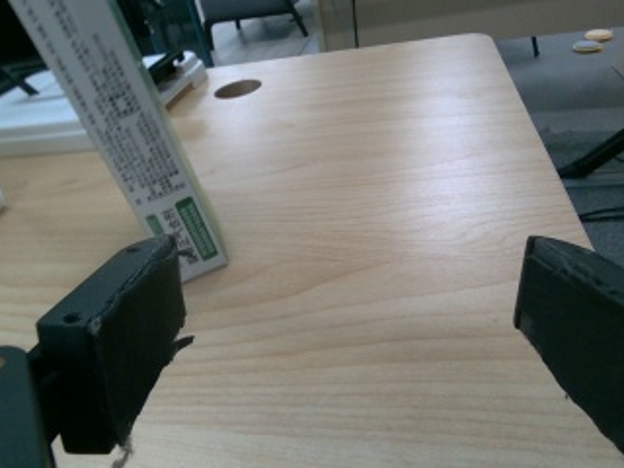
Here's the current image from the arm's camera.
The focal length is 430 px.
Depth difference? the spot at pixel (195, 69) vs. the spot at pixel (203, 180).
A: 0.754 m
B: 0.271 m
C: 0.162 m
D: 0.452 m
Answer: C
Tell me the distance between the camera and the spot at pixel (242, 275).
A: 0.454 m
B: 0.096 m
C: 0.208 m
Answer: C
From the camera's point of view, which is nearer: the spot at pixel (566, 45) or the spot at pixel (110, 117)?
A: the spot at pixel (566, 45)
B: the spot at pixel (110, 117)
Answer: B
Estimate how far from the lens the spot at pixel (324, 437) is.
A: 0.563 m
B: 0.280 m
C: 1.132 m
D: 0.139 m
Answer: D
